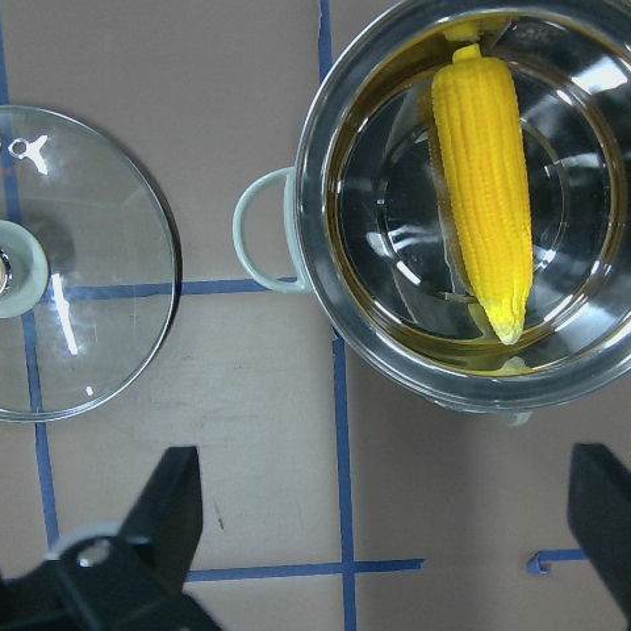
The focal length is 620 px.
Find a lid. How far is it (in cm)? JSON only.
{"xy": [44, 249], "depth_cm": 46.3}
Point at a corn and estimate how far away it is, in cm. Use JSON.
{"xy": [473, 92], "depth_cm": 36.4}
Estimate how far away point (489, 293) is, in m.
0.391
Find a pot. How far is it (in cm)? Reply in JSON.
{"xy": [625, 147], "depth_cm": 38.2}
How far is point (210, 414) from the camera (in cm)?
48.5
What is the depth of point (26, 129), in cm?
45.1
